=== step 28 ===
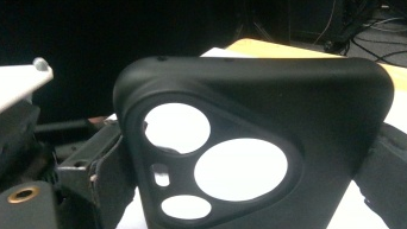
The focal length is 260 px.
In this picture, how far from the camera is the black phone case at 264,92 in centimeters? From the lens, the black phone case at 264,92 is about 6.7 cm away.
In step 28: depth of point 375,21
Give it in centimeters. Point 375,21 appears at a camera distance of 171.4 cm.
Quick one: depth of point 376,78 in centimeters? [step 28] Relative to the camera, point 376,78 sits at a depth of 6.5 cm.
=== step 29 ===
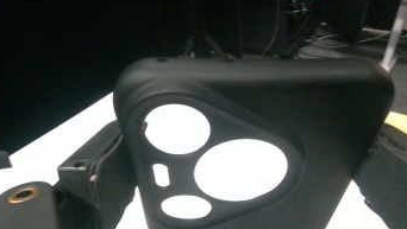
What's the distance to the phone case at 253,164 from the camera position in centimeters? The camera sees the phone case at 253,164 at a depth of 7.9 cm.
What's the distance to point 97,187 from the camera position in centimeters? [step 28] The scene depth at point 97,187 is 6.9 cm.
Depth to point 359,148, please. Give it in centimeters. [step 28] The distance from the camera to point 359,148 comes out to 7.6 cm.
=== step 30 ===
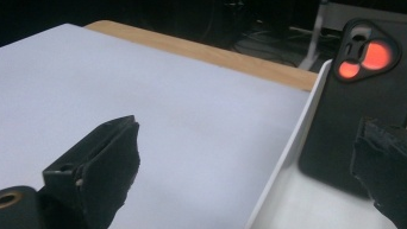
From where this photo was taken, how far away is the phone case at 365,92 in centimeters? Along the camera's viewing axis, the phone case at 365,92 is 23.2 cm out.
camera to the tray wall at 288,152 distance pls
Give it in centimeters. The camera is separated from the tray wall at 288,152 by 17.1 cm.
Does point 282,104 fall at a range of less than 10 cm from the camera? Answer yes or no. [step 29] Yes
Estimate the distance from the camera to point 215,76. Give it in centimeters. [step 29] Relative to the camera, point 215,76 sits at a depth of 6.7 cm.
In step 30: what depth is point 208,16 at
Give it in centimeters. The photo places point 208,16 at a depth of 151.4 cm.
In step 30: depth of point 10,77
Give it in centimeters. The range from the camera to point 10,77 is 42.5 cm.
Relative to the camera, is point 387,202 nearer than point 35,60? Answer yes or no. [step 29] Yes
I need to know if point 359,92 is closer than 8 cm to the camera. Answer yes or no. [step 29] Yes
